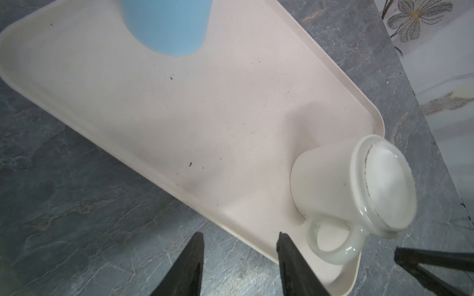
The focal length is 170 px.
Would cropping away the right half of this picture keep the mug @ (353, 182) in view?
no

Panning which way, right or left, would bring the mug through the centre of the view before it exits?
right

